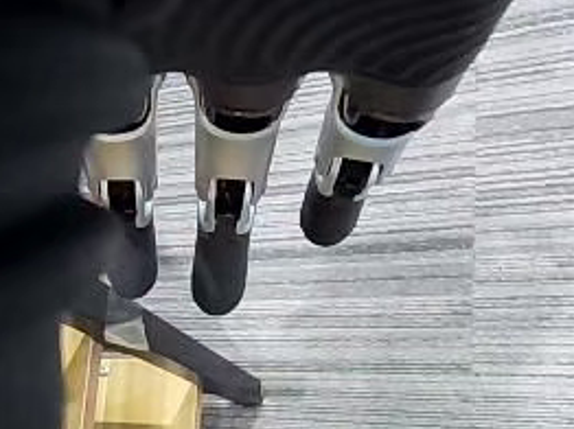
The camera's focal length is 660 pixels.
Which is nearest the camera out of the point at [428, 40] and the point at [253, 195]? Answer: Between the point at [253, 195] and the point at [428, 40], the nearer to the camera turns out to be the point at [428, 40].
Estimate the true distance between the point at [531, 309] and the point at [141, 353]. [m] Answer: In the real scene, the point at [531, 309] and the point at [141, 353] are separated by 0.317m, point to point.
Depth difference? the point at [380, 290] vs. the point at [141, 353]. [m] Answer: The difference in camera distance, the point at [380, 290] minus the point at [141, 353], is 0.188m.
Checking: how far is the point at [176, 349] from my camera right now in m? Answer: The point at [176, 349] sits 0.419m from the camera.
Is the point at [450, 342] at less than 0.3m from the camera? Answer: No.
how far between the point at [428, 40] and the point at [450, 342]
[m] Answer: The distance separating the point at [428, 40] and the point at [450, 342] is roughly 0.481m.
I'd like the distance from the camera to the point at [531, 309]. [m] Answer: The point at [531, 309] has a depth from the camera of 0.541m.
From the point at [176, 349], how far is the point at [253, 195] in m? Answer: Measured point to point, the point at [176, 349] and the point at [253, 195] are 0.284m apart.
